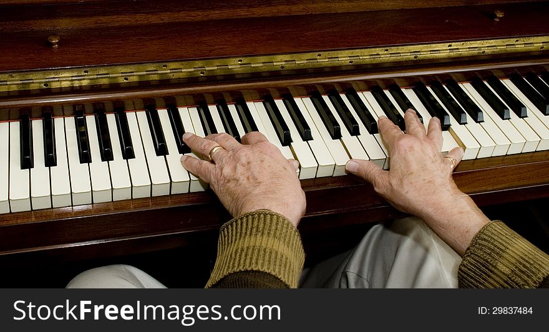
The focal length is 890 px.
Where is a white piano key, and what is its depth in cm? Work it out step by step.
Location: (39, 170)
Edges: (37, 119), (41, 208)
Span in pixels = sqrt((41 - 37)^2 + (208 - 119)^2) = 89 px
Physical span: about 11.2 cm
Depth = focal length * physical span / span in pixels = 890 * 11.2 / 89 = 112.0 cm
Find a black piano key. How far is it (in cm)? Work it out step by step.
Location: (103, 133)
Edges: (98, 103), (108, 161)
Span in pixels = sqrt((108 - 98)^2 + (161 - 103)^2) = 59 px
Physical span: about 7.8 cm
Depth = focal length * physical span / span in pixels = 890 * 7.8 / 59 = 117.7 cm
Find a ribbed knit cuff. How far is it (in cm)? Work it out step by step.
Location: (259, 247)
Edges: (217, 248), (302, 247)
Span in pixels = sqrt((302 - 217)^2 + (248 - 247)^2) = 85 px
Physical span: about 10.1 cm
Depth = focal length * physical span / span in pixels = 890 * 10.1 / 85 = 105.8 cm
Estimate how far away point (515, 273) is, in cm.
108.2
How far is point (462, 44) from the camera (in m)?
1.337
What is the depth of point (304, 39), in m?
1.299
